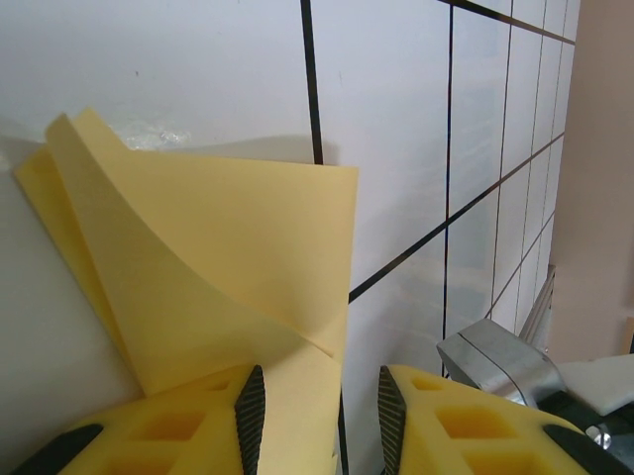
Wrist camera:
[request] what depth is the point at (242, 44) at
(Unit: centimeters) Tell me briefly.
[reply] It's 8.4 cm away.
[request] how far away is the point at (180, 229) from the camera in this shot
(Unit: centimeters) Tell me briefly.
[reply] Roughly 7.7 cm from the viewpoint.
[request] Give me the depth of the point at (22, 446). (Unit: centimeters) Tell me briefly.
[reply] The camera is 6.2 cm from the point at (22, 446).
